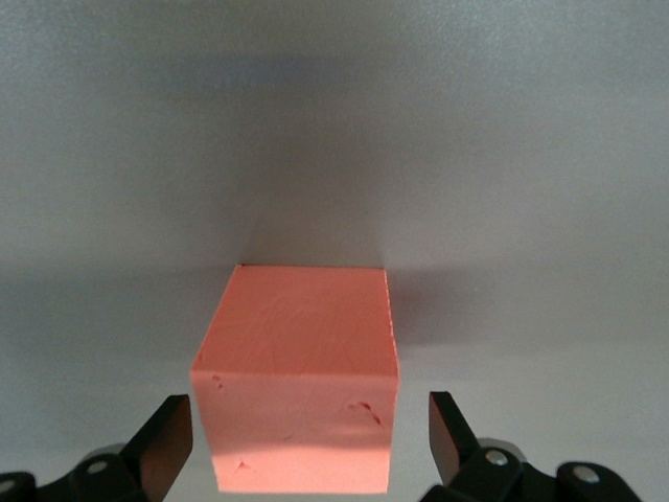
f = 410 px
What distance separates the orange block from the camera?
About 0.12 m.

What translation, sideways and vertical only, points the jaws at the orange block?
0.00 m to the left, 0.03 m up.

